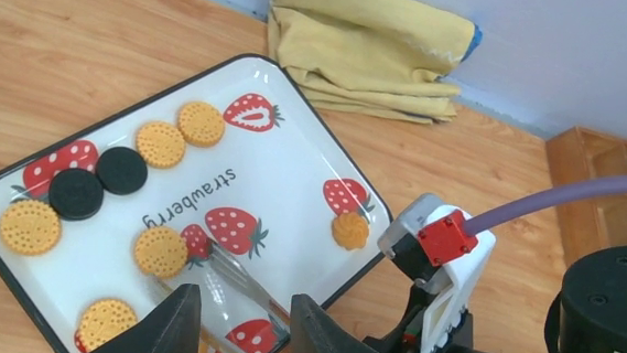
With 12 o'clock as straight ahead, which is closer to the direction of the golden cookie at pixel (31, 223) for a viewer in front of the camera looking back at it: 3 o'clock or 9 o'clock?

3 o'clock

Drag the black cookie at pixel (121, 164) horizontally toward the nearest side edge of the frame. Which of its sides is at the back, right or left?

Right

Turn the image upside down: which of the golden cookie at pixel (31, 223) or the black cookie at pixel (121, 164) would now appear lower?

The black cookie

